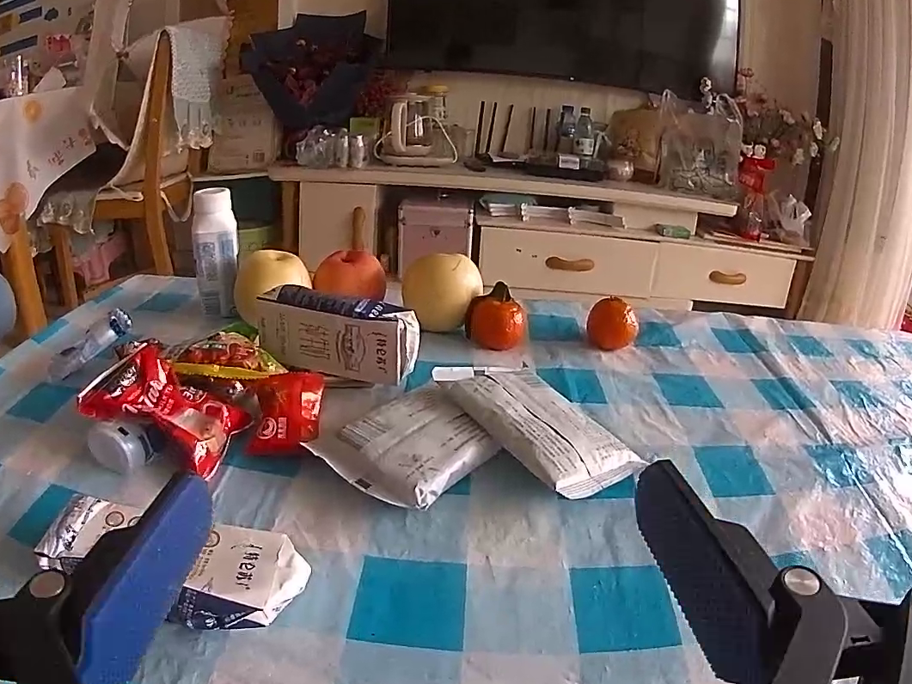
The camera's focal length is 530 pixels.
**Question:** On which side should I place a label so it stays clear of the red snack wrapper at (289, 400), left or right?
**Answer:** right

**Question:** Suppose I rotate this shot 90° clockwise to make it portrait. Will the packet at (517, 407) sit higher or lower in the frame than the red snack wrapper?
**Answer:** lower

